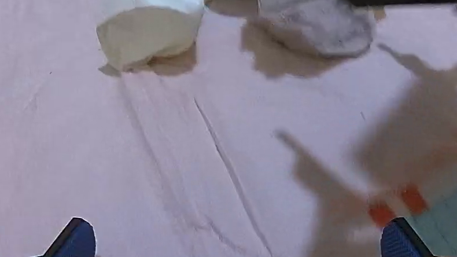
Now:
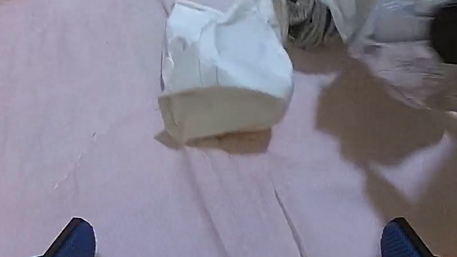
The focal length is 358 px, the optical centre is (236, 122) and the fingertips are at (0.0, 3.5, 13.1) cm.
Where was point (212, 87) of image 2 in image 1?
[132, 10]
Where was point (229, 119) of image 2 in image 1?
[152, 40]
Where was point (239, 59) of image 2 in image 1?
out of view
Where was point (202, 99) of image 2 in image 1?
[127, 24]
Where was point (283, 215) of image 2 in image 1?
[203, 119]
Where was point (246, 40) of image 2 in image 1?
out of view
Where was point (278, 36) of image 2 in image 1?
out of view
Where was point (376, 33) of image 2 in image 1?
out of view
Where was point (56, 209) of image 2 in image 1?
[17, 127]
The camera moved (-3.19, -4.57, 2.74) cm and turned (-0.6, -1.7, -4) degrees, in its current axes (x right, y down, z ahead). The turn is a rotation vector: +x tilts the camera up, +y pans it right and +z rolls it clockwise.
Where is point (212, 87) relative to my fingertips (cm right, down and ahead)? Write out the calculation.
Same point in image 1: (132, 10)
Lens distortion: too large to triangulate
Estimated depth: about 13.6 cm
Right of the camera = (x - centre x) * depth / focal length = (212 - 236) * 13.6 / 358 = -0.9 cm
Down from the camera = (y - centre y) * depth / focal length = (87 - 122) * 13.6 / 358 = -1.3 cm
Offset = (right, down, depth) - fingertips = (-0.9, -1.3, 13.6) - (0.0, 3.5, 13.1) = (-0.9, -4.8, 0.5) cm
If I closed now, would that point be between the fingertips? no
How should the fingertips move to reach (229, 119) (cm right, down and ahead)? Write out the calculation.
Same point in image 1: (152, 40)
Lens distortion: small
With the camera's turn undone = (152, 40) rotated by (0.6, 1.7, 4) degrees = (169, 31)
Shift in y = 31 - 119 = -88 px
Pixels from centre = 31 - 122 = -91 px
Depth = (focal length * move down - pixels from centre * move ahead) / shift = (358 * (-4.57) - (-91) * 2.74) / (-88) = (-1636.06 - (-249.34)) / (-88) = -1386.72 / (-88) = 15.8 cm
Right of the camera = (x - centre x) * depth / focal length = (229 - 236) * 15.8 / 358 = -0.3 cm
Down from the camera = (y - centre y) * depth / focal length = (119 - 122) * 15.8 / 358 = -0.1 cm
Offset = (right, down, depth) - fingertips = (-0.3, -0.1, 15.8) - (0.0, 3.5, 13.1) = (-0.3, -3.6, 2.7) cm
If I closed now, would that point be between the fingertips? no
